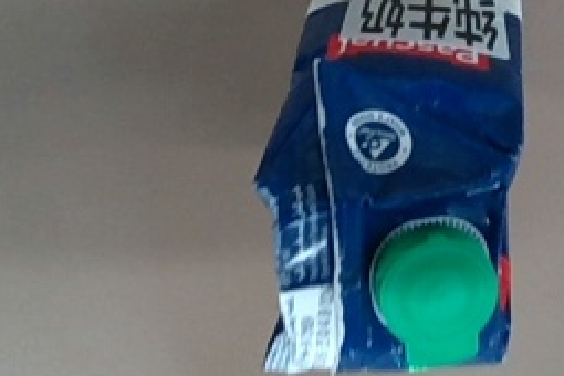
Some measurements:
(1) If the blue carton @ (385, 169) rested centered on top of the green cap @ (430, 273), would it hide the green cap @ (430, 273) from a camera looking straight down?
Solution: Yes
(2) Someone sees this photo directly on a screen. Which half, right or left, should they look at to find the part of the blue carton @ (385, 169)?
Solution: Right
